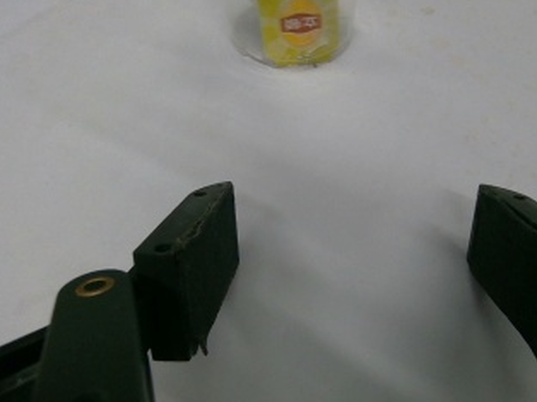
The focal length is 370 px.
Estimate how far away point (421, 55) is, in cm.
14.5
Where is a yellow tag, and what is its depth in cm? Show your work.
Pixel: (300, 12)
Opposite edges: (262, 29), (337, 26)
Span in the image = sqrt((337 - 262)^2 + (29 - 26)^2) = 75 px
Real span: about 2.7 cm
Distance from the camera = focal length * real span / span in the image = 370 * 2.7 / 75 = 13.3 cm
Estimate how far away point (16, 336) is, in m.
0.093
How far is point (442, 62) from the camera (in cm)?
14.3
